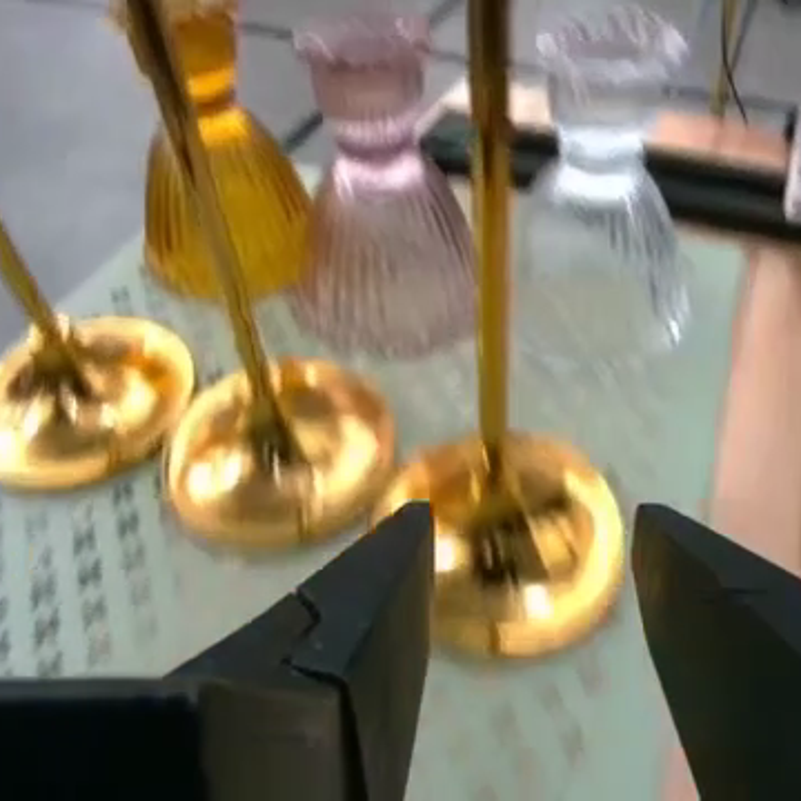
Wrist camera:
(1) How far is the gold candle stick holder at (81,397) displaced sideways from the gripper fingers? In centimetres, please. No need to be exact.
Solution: 12 centimetres left
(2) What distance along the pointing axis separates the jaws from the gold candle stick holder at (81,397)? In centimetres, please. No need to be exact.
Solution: Around 10 centimetres
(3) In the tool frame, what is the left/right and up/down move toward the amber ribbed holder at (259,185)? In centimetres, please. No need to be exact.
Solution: 9 centimetres left, 4 centimetres up
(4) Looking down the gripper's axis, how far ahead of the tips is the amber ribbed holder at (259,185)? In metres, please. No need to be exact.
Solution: Around 0.17 metres
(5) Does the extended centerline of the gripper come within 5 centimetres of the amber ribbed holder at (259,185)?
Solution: No
